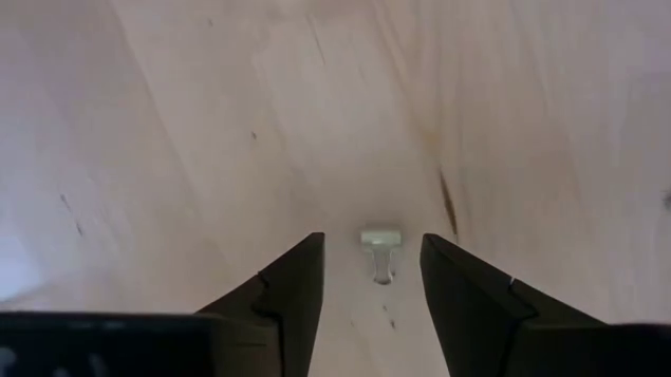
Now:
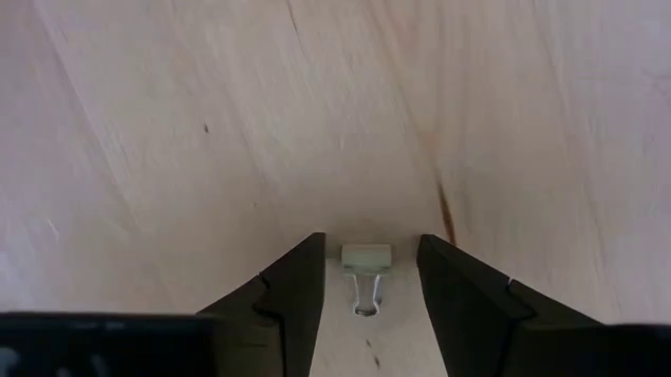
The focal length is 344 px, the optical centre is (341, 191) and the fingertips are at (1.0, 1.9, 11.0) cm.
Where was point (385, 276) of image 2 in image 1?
[398, 251]
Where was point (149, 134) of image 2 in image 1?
[211, 140]
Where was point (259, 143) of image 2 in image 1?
[294, 146]
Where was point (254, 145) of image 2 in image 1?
[290, 148]
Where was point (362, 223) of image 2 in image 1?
[377, 210]
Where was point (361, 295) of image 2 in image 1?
[378, 267]
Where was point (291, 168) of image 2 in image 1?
[319, 167]
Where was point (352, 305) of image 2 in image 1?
[370, 275]
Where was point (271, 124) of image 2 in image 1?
[303, 130]
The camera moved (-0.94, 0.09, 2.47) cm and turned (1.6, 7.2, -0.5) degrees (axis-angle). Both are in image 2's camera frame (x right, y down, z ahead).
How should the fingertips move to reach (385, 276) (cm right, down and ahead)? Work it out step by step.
Same point in image 1: (398, 251)
Lens distortion: small
Without the rotation = (398, 251) rotated by (-1.6, -7.2, 0.5) degrees = (354, 260)
Shift in x = 354 - 385 = -31 px
Pixels from centre = 354 - 341 = 13 px
Depth = (focal length · move right - pixels from centre · move ahead) / shift = (344 · (-0.94) - 13 · 2.47) / (-31) = (-323.36 - 32.11) / (-31) = -355.47 / (-31) = 11.5 cm
Right of the camera = (x - centre x) · depth / focal length = (385 - 341) · 11.5 / 344 = 1.5 cm
Down from the camera = (y - centre y) · depth / focal length = (276 - 191) · 11.5 / 344 = 2.8 cm
From the fingertips = (right, down, depth) - fingertips = (1.5, 2.8, 11.5) - (1.0, 1.9, 11.0) = (0.5, 0.9, 0.5) cm
Is that point where the fingertips would close? maybe
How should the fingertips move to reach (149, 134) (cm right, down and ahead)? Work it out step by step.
Same point in image 1: (211, 140)
Lens distortion: small
Without the rotation = (211, 140) rotated by (-1.6, -7.2, 0.5) degrees = (160, 146)
Shift in y = 146 - 134 = 12 px
Pixels from centre = 146 - 191 = -45 px
Depth = (focal length · move down - pixels from centre · move ahead) / shift = (344 · 0.09 - (-45) · 2.47) / 12 = (30.96 - (-111.15)) / 12 = 142.11 / 12 = 11.8 cm
Right of the camera = (x - centre x) · depth / focal length = (149 - 341) · 11.8 / 344 = -6.6 cm
Down from the camera = (y - centre y) · depth / focal length = (134 - 191) · 11.8 / 344 = -2.0 cm
From the fingertips = (right, down, depth) - fingertips = (-6.6, -2.0, 11.8) - (1.0, 1.9, 11.0) = (-7.6, -3.9, 0.8) cm
Is that point where the fingertips would close? no
